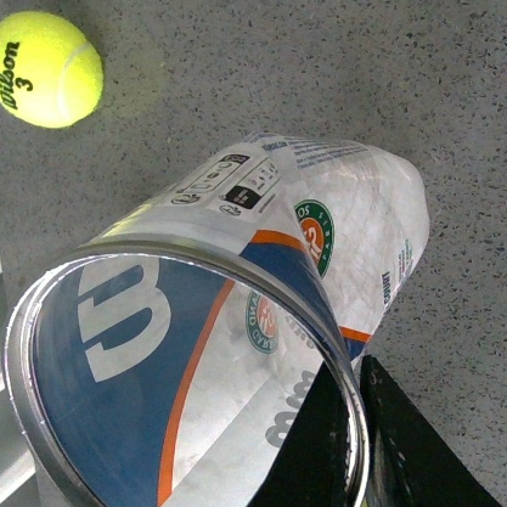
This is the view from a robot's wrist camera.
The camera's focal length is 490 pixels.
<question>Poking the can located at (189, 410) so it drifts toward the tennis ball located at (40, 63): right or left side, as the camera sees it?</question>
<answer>right</answer>
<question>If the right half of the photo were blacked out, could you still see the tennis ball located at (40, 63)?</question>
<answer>yes</answer>
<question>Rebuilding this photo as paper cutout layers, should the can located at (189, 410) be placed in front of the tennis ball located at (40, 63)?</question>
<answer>yes</answer>
